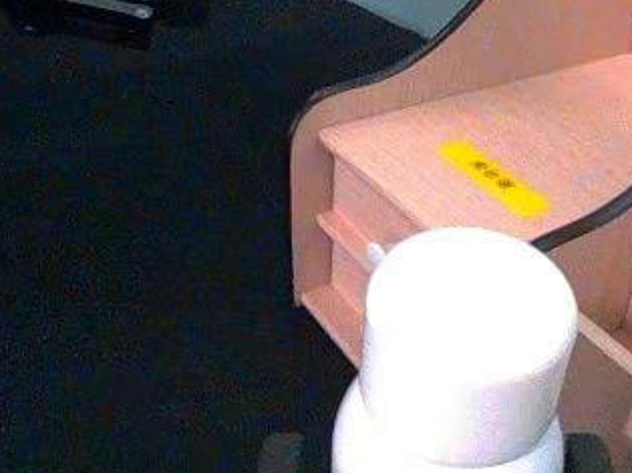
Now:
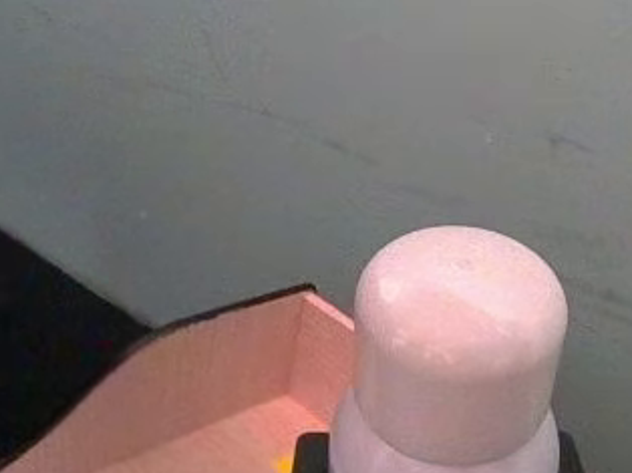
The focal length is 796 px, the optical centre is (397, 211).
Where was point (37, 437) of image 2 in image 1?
[436, 43]
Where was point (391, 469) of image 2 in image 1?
moved
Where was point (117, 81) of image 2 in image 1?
out of view
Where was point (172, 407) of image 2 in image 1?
[539, 40]
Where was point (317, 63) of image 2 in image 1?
out of view
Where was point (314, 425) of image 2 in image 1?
out of view
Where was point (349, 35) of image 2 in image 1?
out of view
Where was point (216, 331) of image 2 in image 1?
out of view
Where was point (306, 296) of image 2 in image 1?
out of view
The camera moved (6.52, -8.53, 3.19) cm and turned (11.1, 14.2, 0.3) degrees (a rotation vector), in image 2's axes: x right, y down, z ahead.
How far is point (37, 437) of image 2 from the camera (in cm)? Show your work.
In image 1: (436, 43)
Lens distortion: small
With the camera's turn undone = (436, 43) rotated by (-11.1, -14.2, -0.3) degrees = (237, 199)
Parallax in y = 199 − 437 = -238 px
Pixels from centre = 199 − 211 = -12 px
Depth = (focal length × move down − pixels from centre × move ahead) ÷ parallax = (796 × (-8.53) − (-12) × 3.19) ÷ (-238) = (-6789.88 − (-38.28)) ÷ (-238) = -6751.6 ÷ (-238) = 28.4 cm
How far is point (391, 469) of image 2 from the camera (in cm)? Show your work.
In image 1: it moved, so can't triangulate
Depth by eye ≈ 13.0 cm
